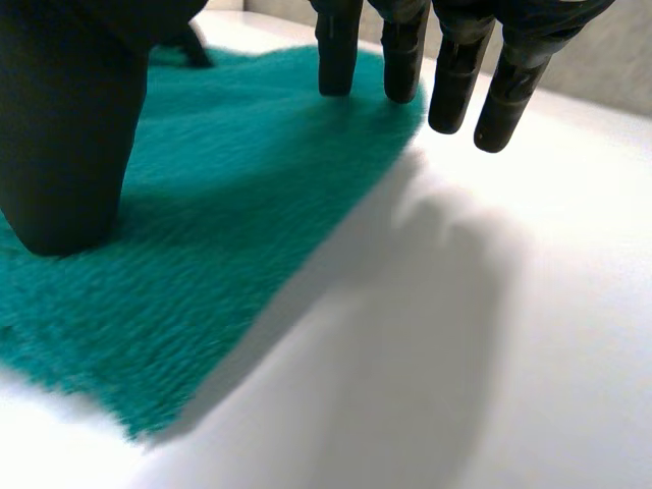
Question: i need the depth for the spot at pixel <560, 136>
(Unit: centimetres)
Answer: About 41 cm

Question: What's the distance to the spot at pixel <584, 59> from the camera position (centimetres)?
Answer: About 49 cm

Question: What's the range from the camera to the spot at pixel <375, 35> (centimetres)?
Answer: About 66 cm

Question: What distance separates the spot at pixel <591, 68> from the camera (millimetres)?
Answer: About 491 mm

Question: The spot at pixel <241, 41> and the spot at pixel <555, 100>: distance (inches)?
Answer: About 16 in

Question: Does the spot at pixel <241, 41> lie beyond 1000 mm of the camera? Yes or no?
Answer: No

